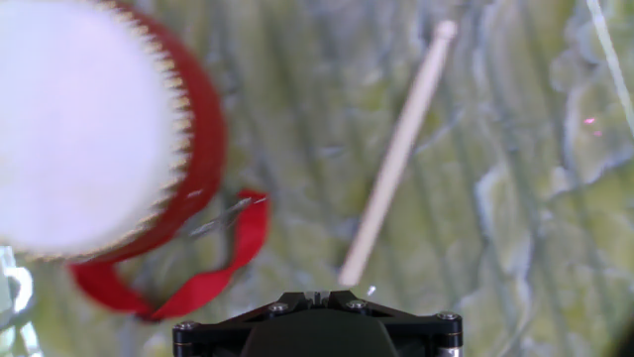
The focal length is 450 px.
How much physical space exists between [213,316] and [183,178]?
15.9cm

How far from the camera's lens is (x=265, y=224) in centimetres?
36.9

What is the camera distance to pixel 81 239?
0.866 feet

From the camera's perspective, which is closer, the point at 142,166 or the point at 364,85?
the point at 142,166

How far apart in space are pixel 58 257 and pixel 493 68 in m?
0.339

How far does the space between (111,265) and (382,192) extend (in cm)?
23.5

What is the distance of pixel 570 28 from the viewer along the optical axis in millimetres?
360

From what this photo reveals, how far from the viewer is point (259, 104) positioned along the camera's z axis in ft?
1.214

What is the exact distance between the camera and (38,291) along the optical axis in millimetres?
381

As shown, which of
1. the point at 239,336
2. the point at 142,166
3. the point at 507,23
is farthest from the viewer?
the point at 507,23

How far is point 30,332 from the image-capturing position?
15.10 inches

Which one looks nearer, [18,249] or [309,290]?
[18,249]

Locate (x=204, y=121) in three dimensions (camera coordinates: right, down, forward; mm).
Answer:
(-74, -41, 286)

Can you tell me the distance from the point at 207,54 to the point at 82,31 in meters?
0.122

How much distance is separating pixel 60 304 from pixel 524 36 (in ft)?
1.457

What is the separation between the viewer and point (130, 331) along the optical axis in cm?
38.1

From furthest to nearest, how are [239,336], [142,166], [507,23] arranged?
[507,23] > [142,166] > [239,336]

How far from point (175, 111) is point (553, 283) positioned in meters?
0.320

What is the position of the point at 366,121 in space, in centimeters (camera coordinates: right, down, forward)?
(3.7, -5.2, 36.8)

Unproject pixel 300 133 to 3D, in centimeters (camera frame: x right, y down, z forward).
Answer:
(-1.7, -4.3, 37.0)

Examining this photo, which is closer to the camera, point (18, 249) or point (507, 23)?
point (18, 249)

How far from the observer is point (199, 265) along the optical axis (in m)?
0.377

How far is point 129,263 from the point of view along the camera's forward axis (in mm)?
378
